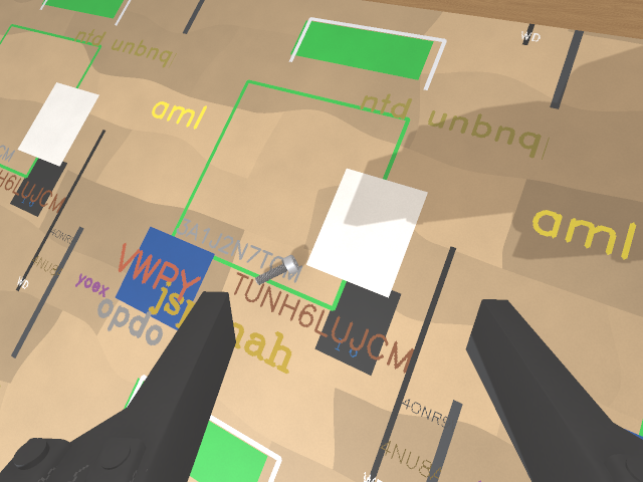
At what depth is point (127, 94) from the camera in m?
0.228

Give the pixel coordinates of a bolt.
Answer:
(279, 270)

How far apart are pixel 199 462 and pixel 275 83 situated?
0.223 m

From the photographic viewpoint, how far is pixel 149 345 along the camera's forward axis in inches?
7.12

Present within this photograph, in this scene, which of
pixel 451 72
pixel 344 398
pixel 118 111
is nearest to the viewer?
pixel 344 398

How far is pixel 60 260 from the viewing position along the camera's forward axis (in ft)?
0.679

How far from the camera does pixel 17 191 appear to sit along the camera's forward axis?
0.229 meters

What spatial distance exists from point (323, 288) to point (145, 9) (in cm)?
26.0

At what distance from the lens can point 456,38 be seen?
185 mm

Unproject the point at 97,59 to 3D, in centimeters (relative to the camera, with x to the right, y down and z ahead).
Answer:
(-17.3, -14.1, 24.3)

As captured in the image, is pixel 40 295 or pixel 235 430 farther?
pixel 40 295

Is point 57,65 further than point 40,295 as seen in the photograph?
Yes

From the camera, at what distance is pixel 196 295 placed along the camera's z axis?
18.2 cm

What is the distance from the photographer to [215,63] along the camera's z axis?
0.716 ft

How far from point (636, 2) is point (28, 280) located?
5.361 feet

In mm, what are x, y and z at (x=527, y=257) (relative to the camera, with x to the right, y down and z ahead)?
(100, 8, 151)

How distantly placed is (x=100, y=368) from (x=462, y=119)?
251mm

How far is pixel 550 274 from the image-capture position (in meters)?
0.148
